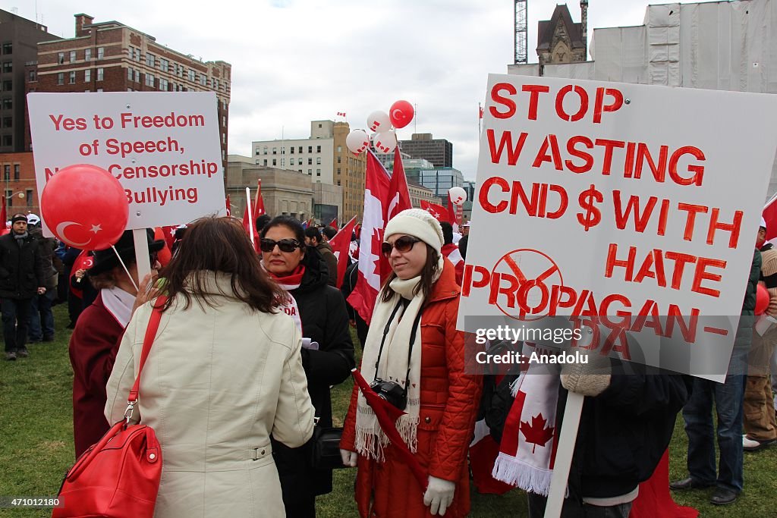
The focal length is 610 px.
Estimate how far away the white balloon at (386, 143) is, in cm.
794.1
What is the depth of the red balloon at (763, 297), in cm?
434.8
